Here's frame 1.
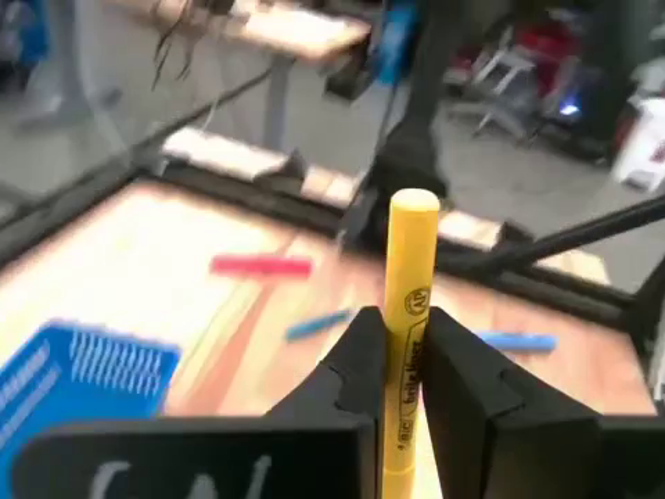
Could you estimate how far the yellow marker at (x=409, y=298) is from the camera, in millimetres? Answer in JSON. {"result_mm": 88}
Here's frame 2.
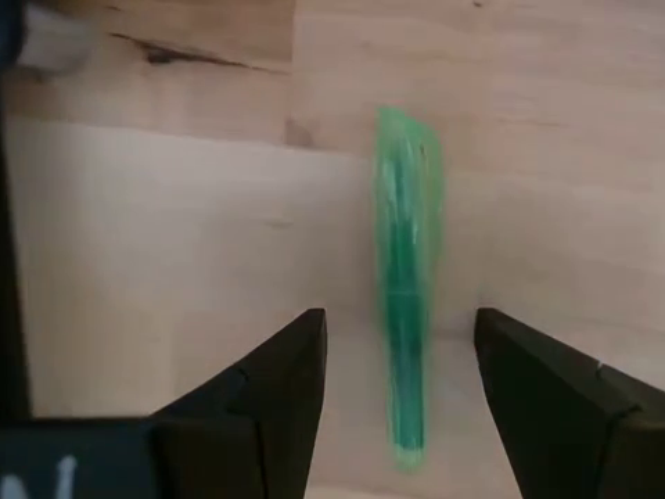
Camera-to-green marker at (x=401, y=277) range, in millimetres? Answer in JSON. {"result_mm": 110}
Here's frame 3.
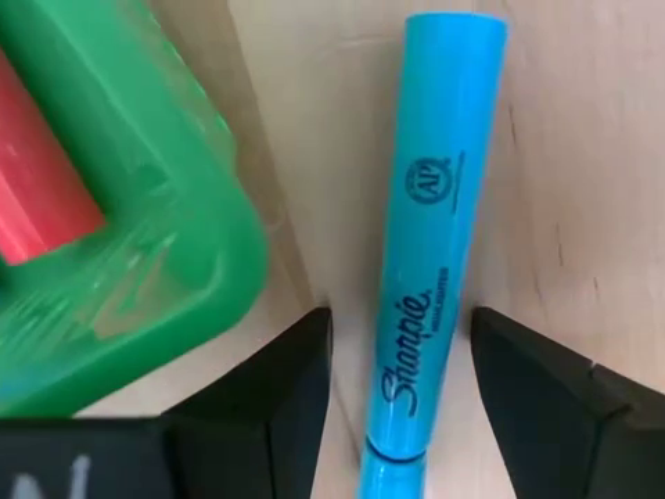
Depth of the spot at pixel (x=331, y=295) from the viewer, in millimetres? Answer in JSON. {"result_mm": 107}
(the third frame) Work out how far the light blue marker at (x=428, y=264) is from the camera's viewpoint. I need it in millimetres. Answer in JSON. {"result_mm": 85}
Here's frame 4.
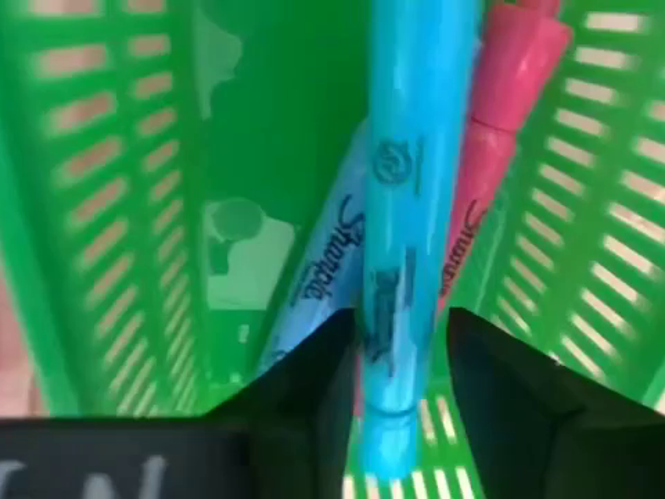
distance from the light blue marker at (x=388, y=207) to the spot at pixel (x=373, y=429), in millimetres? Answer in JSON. {"result_mm": 59}
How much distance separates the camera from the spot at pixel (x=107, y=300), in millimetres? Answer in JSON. {"result_mm": 76}
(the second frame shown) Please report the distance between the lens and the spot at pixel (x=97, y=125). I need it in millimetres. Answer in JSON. {"result_mm": 112}
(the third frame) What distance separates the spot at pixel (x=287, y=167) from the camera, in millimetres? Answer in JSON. {"result_mm": 97}
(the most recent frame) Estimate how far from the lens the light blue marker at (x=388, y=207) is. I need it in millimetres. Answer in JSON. {"result_mm": 77}
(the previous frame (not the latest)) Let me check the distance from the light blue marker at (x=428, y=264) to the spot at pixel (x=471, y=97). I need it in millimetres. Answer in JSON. {"result_mm": 31}
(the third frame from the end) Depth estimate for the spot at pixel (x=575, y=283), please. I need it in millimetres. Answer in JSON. {"result_mm": 107}
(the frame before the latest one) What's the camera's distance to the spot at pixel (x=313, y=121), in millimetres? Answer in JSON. {"result_mm": 94}
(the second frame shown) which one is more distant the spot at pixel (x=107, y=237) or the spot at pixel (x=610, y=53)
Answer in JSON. {"result": "spot at pixel (x=107, y=237)"}
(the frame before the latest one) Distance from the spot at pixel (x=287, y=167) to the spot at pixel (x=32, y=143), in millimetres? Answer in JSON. {"result_mm": 46}
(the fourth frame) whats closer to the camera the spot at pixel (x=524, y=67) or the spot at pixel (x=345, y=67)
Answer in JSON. {"result": "spot at pixel (x=524, y=67)"}
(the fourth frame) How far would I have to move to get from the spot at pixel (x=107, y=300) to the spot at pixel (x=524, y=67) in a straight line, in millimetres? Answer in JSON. {"result_mm": 85}
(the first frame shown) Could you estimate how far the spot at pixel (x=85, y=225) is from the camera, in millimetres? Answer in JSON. {"result_mm": 567}
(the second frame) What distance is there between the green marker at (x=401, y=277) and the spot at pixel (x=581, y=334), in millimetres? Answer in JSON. {"result_mm": 49}
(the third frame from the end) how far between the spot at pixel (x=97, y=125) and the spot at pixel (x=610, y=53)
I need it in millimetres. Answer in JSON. {"result_mm": 118}
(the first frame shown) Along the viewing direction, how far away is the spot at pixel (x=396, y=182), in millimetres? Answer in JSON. {"result_mm": 547}
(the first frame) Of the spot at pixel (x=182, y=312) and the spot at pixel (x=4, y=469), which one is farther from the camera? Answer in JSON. {"result": "spot at pixel (x=182, y=312)"}
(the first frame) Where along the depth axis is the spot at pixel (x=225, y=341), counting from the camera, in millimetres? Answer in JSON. {"result_mm": 463}
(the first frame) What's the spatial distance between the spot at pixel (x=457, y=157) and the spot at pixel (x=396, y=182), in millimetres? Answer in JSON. {"result_mm": 2789}
